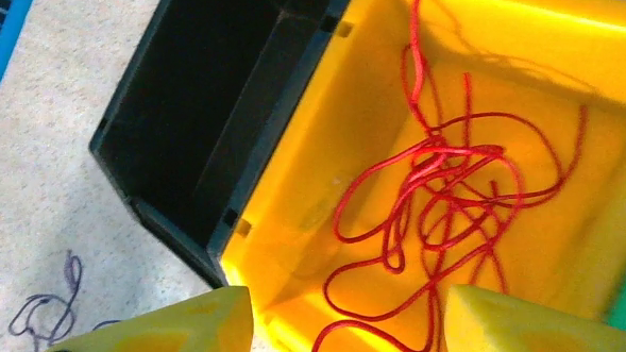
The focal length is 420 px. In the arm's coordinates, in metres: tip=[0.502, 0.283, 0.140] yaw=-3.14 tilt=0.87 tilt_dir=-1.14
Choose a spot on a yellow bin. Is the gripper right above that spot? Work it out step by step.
Yellow bin: at (544, 51)
Spot straight below the gripper: (459, 294)
Offset right in the image ≈ 0.050 m
Offset up in the image ≈ 0.088 m
Image right, in the arm's axes = (cos(yaw), sin(yaw)) = (cos(-3.14), sin(-3.14)) = (-1.000, -0.002)
Image up, in the arm's axes = (-sin(yaw), cos(yaw)) = (0.002, -1.000)
Move = offset right × image right + offset up × image up = 0.050 × (-1.000, -0.002) + 0.088 × (0.002, -1.000) = (-0.050, -0.088) m
Goal = tip + move = (0.502, 0.283) + (-0.050, -0.088) = (0.452, 0.195) m
Distance to move = √((-0.050)² + (-0.088)²) = 0.101 m
Lined up (within 0.02 m)? 0.101 ≥ 0.02, so no
